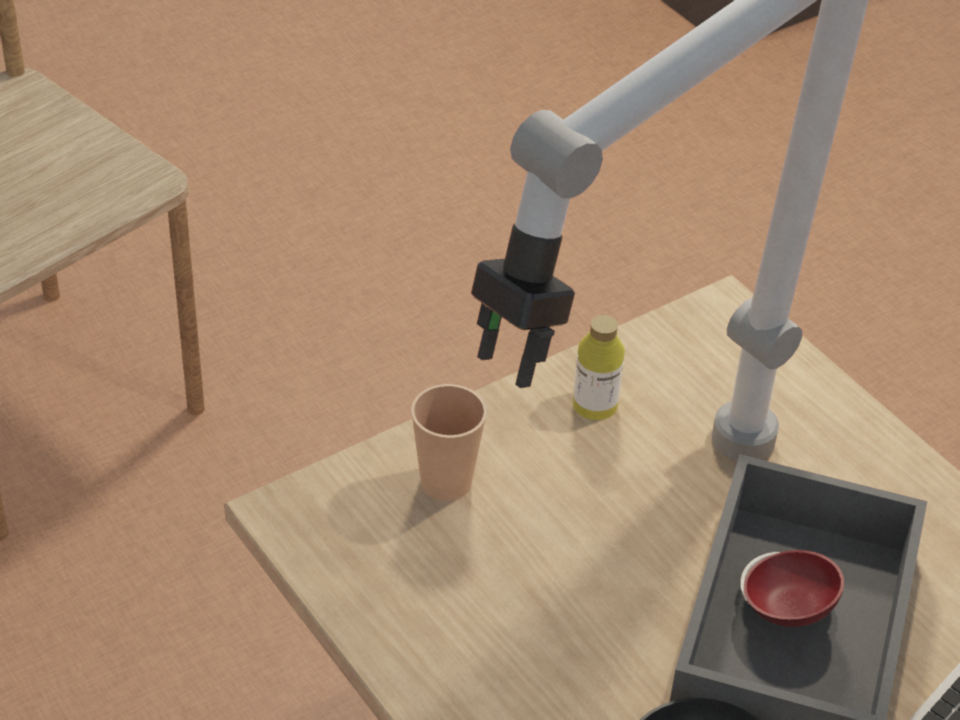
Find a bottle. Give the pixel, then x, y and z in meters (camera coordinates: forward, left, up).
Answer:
(599, 370), at (2.040, -0.132, -0.012)

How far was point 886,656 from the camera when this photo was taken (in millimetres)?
1775

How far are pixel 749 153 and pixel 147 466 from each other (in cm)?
134.3

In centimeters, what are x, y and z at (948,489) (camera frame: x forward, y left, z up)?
(203.6, -51.8, -14.3)

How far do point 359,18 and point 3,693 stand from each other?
1.764m

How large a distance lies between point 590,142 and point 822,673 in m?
0.623

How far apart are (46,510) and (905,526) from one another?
1.398m

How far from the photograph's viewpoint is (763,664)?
1.847 metres

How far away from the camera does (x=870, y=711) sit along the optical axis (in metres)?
1.810

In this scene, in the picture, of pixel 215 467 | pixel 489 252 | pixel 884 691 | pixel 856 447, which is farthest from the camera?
pixel 489 252

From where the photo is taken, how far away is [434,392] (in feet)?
6.450

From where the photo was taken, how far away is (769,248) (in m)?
1.875

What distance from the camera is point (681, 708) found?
175.5 centimetres

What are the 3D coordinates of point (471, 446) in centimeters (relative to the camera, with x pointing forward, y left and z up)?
(193.7, 0.9, -9.1)

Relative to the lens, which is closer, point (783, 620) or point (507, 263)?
point (507, 263)

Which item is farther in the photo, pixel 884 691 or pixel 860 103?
pixel 860 103

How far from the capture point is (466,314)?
3153mm

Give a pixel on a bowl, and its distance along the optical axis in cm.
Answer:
[794, 587], 189.3 cm

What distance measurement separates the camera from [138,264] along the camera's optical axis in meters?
3.214
